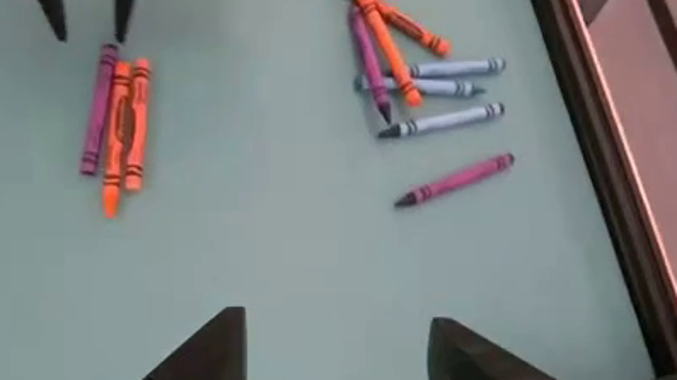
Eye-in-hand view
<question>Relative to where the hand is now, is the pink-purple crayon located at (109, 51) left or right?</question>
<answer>left</answer>
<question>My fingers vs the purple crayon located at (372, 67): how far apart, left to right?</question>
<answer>4.3 centimeters right</answer>
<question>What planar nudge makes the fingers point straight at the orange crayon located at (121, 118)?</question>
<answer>10.4 centimeters left; 1.5 centimeters up</answer>
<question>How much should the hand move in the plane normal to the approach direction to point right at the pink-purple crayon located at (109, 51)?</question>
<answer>11.4 centimeters left; 5.0 centimeters up</answer>
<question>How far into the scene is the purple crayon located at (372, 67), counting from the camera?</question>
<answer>35.2 centimeters</answer>
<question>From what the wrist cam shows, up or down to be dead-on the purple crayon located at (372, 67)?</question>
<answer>up</answer>
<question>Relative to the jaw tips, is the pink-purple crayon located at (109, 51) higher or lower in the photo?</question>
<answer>higher</answer>
